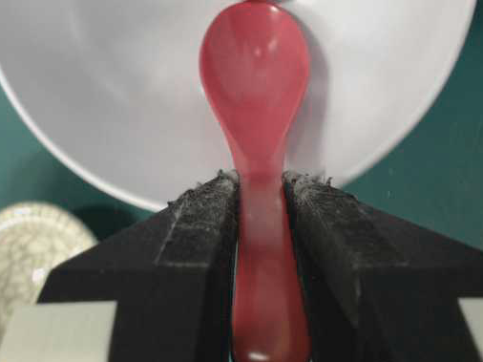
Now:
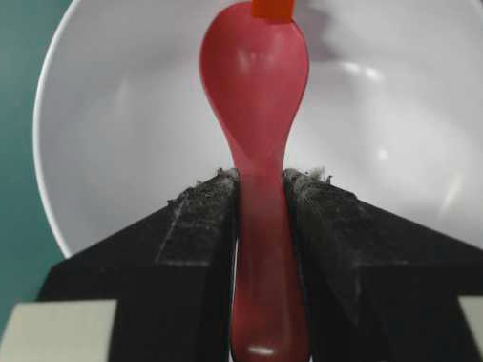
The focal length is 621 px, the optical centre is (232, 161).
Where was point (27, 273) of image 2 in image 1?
[3, 155]
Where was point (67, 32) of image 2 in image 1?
out of view
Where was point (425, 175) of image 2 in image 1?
[392, 1]
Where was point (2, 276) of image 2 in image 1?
out of view
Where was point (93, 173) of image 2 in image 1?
[43, 28]
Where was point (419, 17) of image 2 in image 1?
out of view
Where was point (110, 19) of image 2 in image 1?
out of view
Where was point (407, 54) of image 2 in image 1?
out of view
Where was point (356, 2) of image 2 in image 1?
out of view
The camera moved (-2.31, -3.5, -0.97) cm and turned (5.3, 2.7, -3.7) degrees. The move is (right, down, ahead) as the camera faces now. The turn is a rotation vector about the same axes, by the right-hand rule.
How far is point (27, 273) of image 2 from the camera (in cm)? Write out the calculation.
In image 1: (3, 155)
Lens distortion: small
Without the rotation = (3, 155) rotated by (-5.3, -2.7, 3.7) degrees = (-32, 197)
Parallax in y = 197 − 273 = -76 px
Pixels from centre = 197 − 161 = 36 px
Depth = (focal length × move down − pixels from centre × move ahead) ÷ parallax = (621 × (-3.5) − 36 × (-0.97)) ÷ (-76) = (-2173.5 − (-34.92)) ÷ (-76) = -2138.58 ÷ (-76) = 28.1 cm
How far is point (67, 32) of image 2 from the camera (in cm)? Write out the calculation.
In image 1: out of view, so can't triangulate
Depth ≈ 20.7 cm
